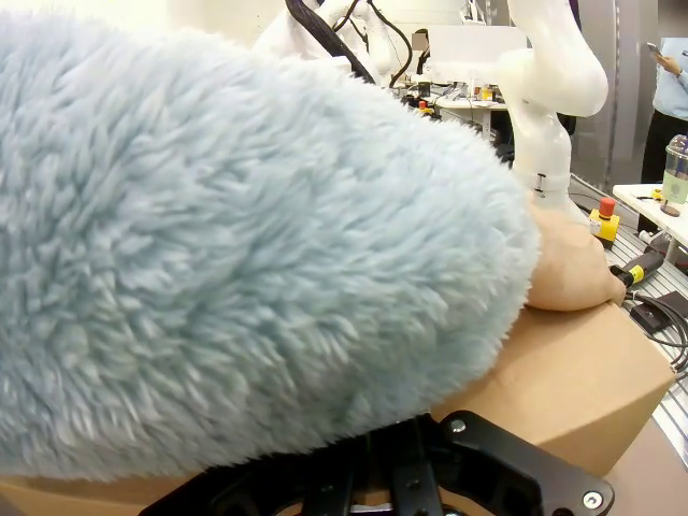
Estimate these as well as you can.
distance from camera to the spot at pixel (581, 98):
482 mm
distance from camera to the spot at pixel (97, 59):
60 mm
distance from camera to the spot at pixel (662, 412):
360 mm
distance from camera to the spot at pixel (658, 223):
687 mm
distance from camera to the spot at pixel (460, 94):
2186 mm
